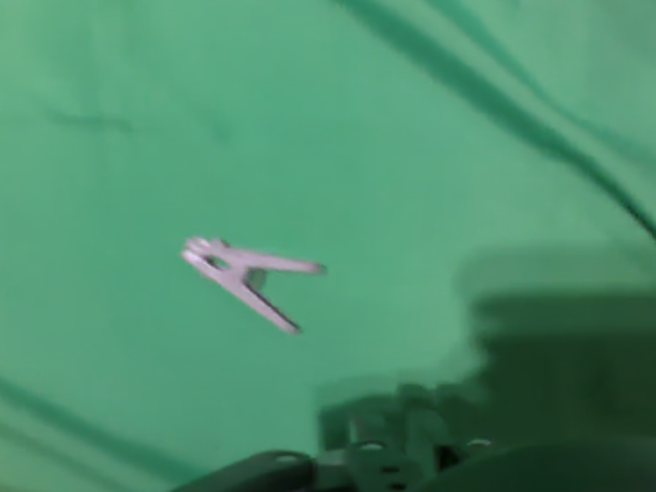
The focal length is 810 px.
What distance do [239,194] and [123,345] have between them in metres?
0.082

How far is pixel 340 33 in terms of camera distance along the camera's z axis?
0.327 m

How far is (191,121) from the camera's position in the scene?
33.2 centimetres

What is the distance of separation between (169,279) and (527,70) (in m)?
0.166

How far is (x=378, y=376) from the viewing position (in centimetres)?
33.7

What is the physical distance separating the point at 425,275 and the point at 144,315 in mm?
118

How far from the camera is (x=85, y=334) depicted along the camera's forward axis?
13.39 inches

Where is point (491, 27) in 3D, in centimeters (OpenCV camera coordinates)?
(6.3, -8.5, 32.4)

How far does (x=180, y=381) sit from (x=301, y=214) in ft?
0.286

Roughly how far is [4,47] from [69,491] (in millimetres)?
192

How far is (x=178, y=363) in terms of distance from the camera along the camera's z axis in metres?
0.339

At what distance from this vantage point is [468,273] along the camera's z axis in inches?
13.09

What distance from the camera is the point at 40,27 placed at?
33.1cm

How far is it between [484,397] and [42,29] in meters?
0.237

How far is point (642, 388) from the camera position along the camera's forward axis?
0.333 metres

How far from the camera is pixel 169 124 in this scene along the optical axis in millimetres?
333

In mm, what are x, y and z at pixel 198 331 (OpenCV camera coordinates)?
(-54, 36, 338)

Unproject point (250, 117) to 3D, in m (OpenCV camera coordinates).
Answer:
(-0.032, -0.053, 0.331)
